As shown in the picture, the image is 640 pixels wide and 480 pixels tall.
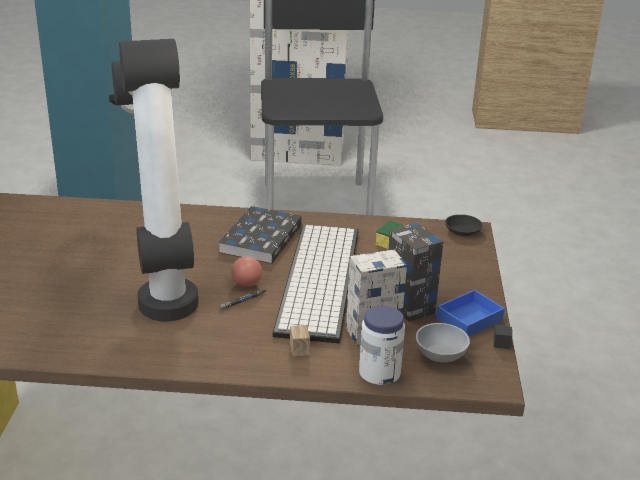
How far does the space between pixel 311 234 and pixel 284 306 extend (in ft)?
0.994

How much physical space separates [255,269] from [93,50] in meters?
1.084

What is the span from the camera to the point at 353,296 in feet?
5.716

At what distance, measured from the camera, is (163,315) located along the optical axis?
1.803m

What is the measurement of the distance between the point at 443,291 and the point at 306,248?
1.047 ft

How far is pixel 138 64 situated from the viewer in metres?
1.652

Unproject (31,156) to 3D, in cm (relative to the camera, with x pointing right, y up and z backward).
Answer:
(-125.3, 36.3, -402.0)

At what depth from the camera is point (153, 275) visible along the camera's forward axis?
5.888ft

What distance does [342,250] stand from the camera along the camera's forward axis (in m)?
2.047

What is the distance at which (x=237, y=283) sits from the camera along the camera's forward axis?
1912mm

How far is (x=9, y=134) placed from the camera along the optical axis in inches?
165.93

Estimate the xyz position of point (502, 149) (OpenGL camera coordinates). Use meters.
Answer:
(0.836, 0.415, -4.241)

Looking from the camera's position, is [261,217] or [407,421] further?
[407,421]

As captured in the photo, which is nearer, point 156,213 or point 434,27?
point 156,213

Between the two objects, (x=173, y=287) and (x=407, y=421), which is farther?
(x=407, y=421)

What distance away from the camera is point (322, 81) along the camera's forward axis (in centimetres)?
362.3

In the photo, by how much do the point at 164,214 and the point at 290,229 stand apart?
420mm
